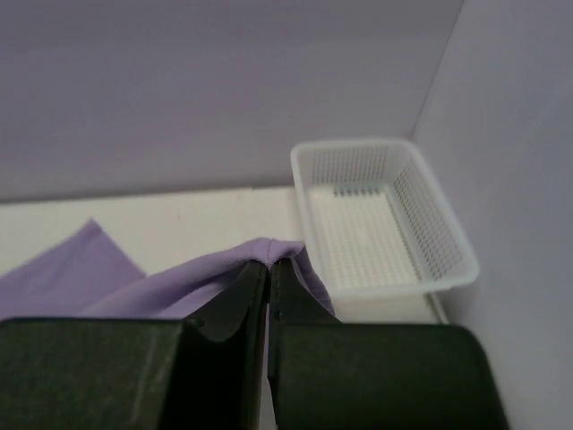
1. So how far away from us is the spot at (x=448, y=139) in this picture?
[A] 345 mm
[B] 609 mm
B
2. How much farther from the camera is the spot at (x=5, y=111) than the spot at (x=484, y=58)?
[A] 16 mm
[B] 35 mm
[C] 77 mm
C
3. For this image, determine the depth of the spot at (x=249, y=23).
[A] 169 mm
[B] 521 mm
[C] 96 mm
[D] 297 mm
B
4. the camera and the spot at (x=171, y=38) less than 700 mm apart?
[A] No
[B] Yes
B
